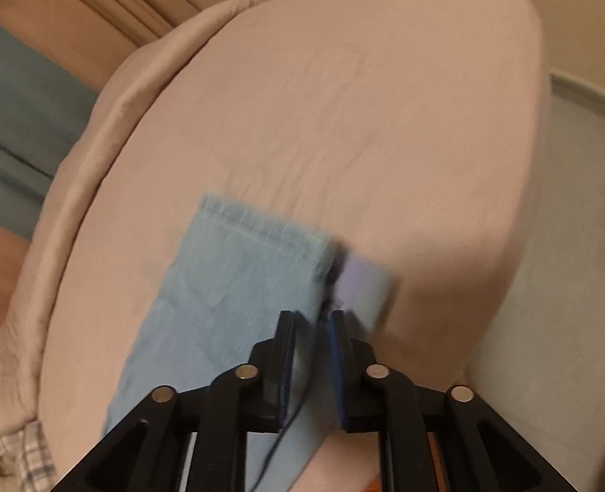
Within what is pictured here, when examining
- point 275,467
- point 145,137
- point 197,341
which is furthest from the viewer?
point 145,137

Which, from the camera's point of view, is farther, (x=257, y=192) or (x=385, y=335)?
(x=257, y=192)

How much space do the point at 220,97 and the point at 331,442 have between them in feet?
1.19

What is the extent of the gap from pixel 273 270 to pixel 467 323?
0.340ft

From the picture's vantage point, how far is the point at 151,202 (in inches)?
11.74

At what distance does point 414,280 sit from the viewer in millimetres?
123

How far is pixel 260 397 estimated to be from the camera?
0.225 ft

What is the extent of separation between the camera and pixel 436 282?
0.12 metres

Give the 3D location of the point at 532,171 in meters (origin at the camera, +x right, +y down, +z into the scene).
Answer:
(0.131, -0.043, 0.115)

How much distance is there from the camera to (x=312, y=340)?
0.13m

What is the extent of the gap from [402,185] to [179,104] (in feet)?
1.40

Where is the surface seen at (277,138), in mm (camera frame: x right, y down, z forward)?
(-20, -83, 205)

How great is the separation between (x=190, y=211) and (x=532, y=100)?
0.29 metres

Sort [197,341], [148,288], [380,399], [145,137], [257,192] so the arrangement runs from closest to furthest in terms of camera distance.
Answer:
[380,399]
[197,341]
[257,192]
[148,288]
[145,137]

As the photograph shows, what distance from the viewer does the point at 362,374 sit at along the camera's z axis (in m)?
0.07

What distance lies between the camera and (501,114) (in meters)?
0.13

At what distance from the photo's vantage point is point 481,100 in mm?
133

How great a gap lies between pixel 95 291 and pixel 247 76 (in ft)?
1.21

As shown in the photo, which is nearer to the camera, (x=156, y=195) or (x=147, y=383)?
(x=147, y=383)

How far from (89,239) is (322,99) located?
1.646ft

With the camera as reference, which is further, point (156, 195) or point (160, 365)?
point (156, 195)

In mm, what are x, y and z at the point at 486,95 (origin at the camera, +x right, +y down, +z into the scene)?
(118, -99, 133)

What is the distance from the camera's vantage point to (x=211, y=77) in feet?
1.20
